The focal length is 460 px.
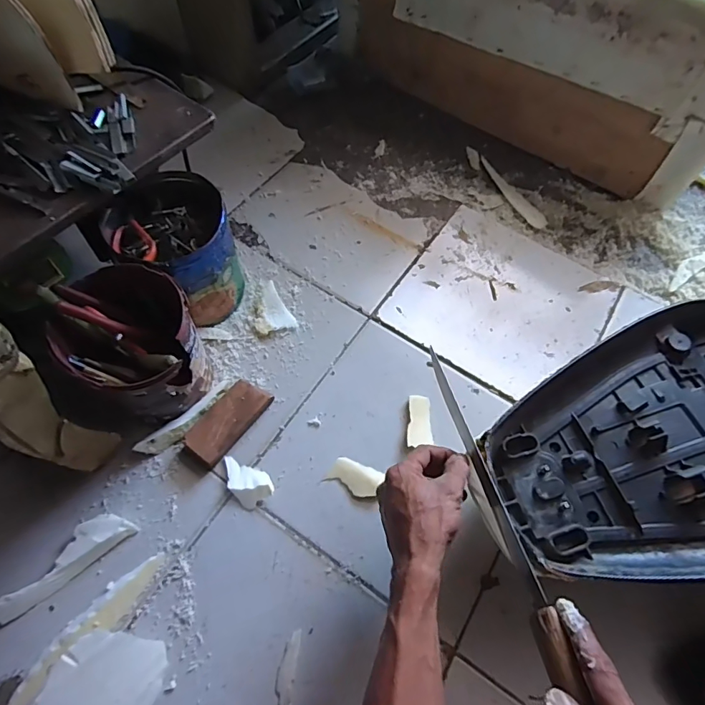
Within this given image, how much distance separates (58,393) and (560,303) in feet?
2.213

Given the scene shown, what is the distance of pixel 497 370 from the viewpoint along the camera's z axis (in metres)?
0.642

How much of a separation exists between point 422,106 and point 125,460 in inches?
32.36

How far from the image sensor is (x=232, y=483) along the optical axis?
1.759ft

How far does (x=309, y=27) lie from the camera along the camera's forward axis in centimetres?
98.7

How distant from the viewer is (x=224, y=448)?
54.7cm

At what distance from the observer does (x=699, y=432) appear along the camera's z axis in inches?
19.26

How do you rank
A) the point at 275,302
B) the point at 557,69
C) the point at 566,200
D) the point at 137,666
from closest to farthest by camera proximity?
the point at 137,666 → the point at 275,302 → the point at 557,69 → the point at 566,200

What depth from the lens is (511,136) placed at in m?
0.861

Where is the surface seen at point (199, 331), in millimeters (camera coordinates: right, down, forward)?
(-213, -29, 629)

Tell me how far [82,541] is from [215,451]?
0.536 feet

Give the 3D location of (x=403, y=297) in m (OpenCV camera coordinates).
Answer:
(0.076, -0.083, 0.688)

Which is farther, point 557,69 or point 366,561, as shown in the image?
point 557,69

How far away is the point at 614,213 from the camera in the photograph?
2.629ft

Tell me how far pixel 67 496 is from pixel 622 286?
822mm

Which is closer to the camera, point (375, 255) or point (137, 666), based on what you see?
point (137, 666)

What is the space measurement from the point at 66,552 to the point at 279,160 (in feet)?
2.190

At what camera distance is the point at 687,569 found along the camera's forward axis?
1.382 ft

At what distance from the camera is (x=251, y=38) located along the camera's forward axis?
2.760 ft

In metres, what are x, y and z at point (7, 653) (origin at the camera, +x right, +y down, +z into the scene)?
(-0.343, 0.298, 0.449)

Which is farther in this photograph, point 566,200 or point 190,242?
point 566,200

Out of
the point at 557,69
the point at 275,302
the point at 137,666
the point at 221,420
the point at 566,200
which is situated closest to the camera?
the point at 137,666

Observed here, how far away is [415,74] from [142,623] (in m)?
0.975
